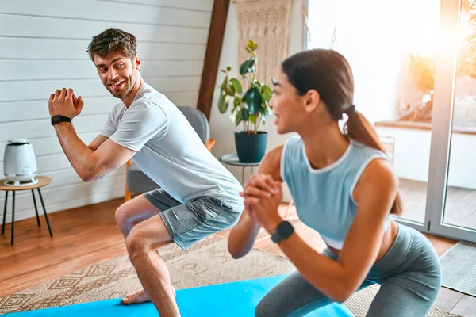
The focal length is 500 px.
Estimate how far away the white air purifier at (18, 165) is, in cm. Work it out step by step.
Opposite edges: (19, 139), (19, 185)
Actual size ≈ 29.1 cm
Size in pixels = 185 − 139 = 46 px
Depth = focal length × actual size ÷ size in pixels = 500 × 29.1 ÷ 46 = 316.3 cm
